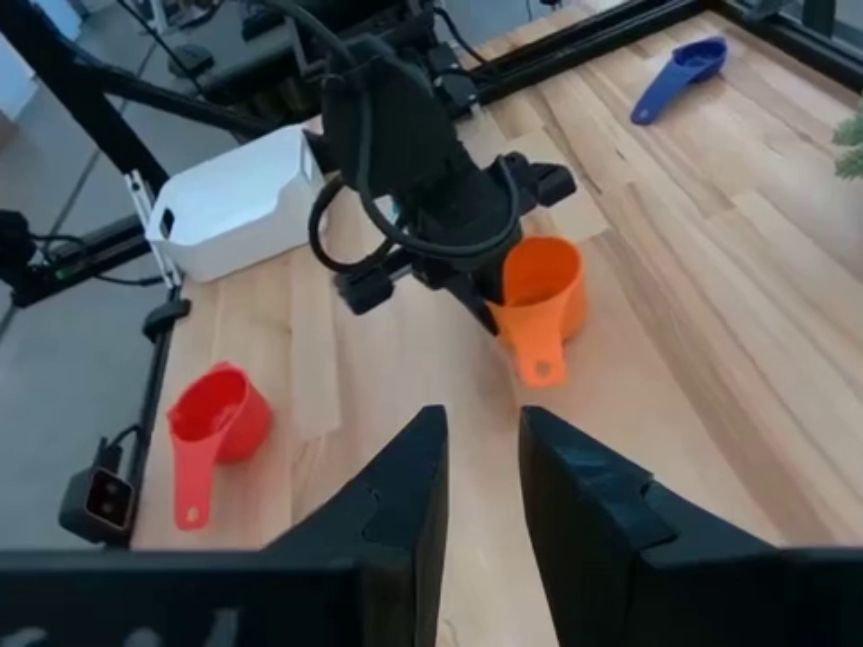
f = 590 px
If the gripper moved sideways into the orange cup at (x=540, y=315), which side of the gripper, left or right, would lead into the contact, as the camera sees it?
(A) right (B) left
A
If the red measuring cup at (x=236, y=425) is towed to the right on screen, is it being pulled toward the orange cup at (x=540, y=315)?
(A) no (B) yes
B
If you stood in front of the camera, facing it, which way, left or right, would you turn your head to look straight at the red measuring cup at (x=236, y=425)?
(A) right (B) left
A
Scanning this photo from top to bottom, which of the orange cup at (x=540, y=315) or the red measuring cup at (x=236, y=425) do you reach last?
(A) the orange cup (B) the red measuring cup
B
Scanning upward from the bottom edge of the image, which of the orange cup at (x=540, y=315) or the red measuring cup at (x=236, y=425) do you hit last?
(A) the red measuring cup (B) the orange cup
B
